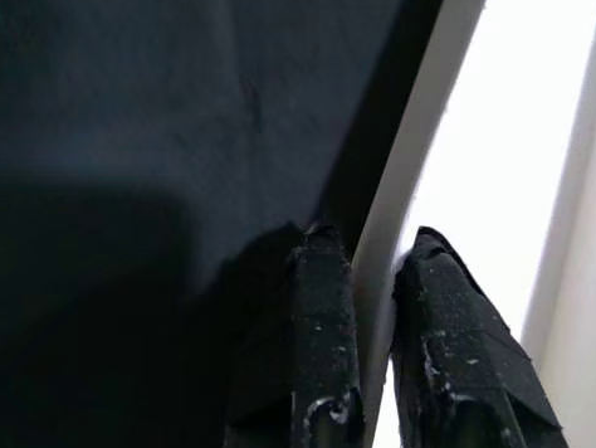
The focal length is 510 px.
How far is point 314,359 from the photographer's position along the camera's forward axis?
63 millimetres

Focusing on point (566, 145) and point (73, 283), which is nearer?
point (73, 283)

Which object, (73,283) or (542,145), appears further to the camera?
(542,145)

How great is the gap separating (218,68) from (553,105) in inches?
4.06

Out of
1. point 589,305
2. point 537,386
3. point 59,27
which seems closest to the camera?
point 537,386

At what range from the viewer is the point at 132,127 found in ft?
0.345

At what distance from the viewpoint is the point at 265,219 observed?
0.339 ft

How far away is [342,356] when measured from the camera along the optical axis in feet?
0.211

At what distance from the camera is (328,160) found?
109 mm

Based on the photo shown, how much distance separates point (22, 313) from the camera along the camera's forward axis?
8.7 cm

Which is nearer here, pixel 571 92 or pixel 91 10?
pixel 91 10

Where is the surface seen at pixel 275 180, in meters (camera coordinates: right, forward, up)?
(-0.005, 0.110, 0.009)

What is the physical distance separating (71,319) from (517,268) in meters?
0.113

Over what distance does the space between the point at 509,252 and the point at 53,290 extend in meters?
0.113

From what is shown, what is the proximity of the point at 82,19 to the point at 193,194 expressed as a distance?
0.039 m

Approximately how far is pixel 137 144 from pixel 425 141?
5.8cm

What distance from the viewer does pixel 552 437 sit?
61 mm

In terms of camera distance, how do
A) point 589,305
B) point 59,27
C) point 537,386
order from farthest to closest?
point 589,305
point 59,27
point 537,386

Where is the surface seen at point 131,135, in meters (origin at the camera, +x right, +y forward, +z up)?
(-0.034, 0.105, 0.018)

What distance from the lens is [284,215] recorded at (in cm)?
10.5

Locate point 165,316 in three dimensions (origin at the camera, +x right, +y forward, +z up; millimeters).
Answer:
(-24, 96, -17)

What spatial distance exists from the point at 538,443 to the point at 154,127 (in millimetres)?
87

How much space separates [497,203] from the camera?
0.138 meters
